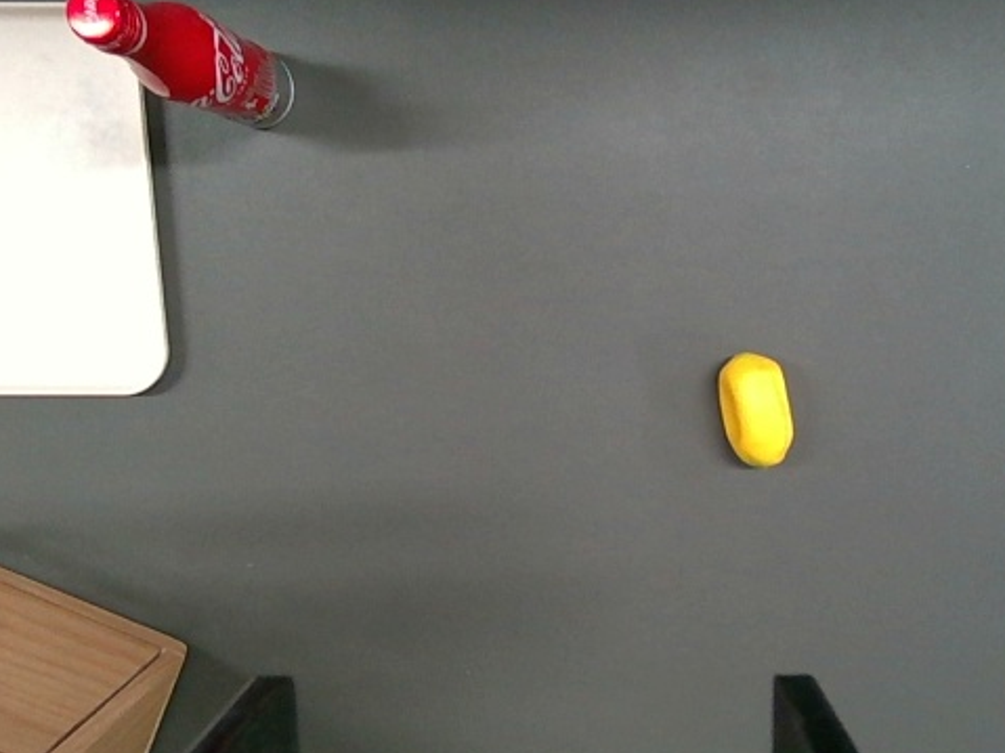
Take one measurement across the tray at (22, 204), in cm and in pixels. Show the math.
Real size ≈ 27.2 cm
Edge pixels: (32, 3), (32, 395)
Apparent size = 395 − 3 = 392 px
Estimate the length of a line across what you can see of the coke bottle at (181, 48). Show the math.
Real size ≈ 4.9 cm
Edge pixels: (159, 92), (200, 12)
Apparent size = √((200 − 159)² + (92 − 12)²) = 90 px
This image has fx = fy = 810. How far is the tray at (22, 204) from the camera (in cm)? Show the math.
Distance from the camera = focal length × real size ÷ apparent size = 810 × 27.2 ÷ 392 = 56.2 cm
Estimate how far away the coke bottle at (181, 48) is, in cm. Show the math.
Distance from the camera = focal length × real size ÷ apparent size = 810 × 4.9 ÷ 90 = 44.1 cm
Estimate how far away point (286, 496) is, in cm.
60.9
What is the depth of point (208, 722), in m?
0.646
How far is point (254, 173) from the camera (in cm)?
56.4
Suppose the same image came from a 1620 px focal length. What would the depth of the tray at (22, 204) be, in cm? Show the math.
Distance from the camera = focal length × real size ÷ apparent size = 1620 × 27.2 ÷ 392 = 112.4 cm
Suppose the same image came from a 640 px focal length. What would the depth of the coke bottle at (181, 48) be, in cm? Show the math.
Distance from the camera = focal length × real size ÷ apparent size = 640 × 4.9 ÷ 90 = 34.8 cm
